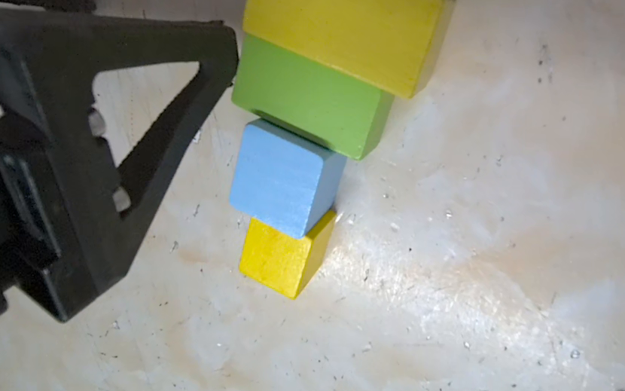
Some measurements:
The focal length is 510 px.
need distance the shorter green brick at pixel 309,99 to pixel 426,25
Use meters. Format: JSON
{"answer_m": 0.045}
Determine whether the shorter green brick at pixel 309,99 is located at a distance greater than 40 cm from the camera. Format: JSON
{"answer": false}
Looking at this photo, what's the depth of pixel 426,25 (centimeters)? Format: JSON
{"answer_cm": 14.2}
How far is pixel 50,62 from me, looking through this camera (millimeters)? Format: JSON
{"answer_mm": 111}
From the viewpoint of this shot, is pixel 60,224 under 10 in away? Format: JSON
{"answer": true}
